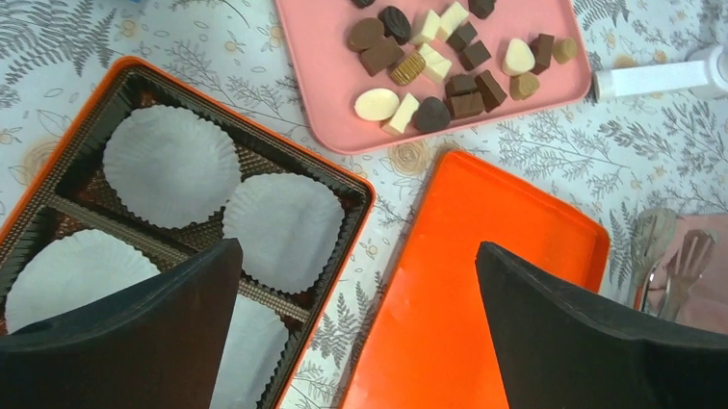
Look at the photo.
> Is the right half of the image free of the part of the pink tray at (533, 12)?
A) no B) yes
A) no
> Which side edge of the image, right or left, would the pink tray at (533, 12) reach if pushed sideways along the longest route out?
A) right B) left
B) left
